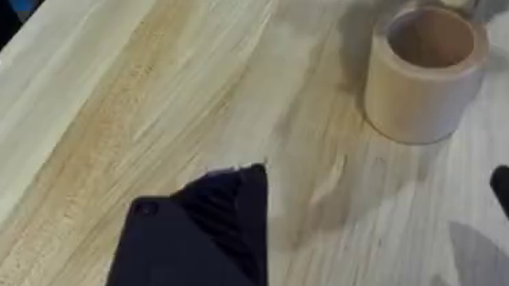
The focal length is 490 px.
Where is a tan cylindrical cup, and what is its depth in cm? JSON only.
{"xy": [428, 54], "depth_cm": 28.8}
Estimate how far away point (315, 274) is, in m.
0.248
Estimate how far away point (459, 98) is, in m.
0.258
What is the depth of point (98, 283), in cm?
25.3
